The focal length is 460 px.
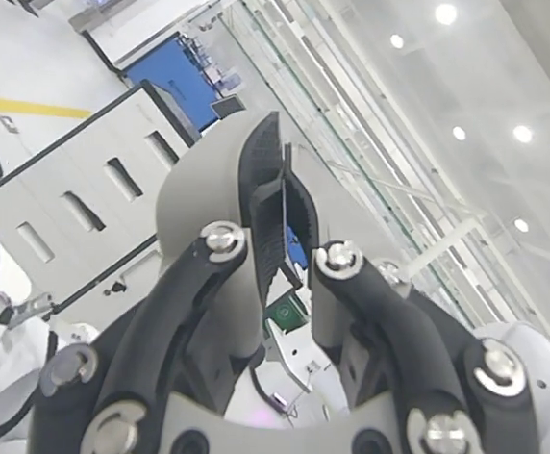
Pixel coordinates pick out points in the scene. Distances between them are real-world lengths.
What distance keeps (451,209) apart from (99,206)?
4.65 m

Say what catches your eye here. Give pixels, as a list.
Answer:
- zip tie (276, 197)

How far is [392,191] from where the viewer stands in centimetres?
528.1

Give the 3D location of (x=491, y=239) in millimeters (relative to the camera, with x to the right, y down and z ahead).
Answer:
(2495, 109, 5038)

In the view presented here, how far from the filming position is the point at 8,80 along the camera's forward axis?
220.9 cm

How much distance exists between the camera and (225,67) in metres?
4.84

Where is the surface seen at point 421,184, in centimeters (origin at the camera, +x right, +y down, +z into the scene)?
(179.4, -53.7, 523.0)

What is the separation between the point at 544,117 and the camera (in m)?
3.33

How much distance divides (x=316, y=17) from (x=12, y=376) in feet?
16.53

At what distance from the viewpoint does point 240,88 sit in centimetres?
475.2

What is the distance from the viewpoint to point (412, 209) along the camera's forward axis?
532.9 centimetres

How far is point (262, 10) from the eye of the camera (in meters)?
4.66

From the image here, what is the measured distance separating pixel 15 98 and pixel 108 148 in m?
1.51

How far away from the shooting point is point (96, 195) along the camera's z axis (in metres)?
1.15
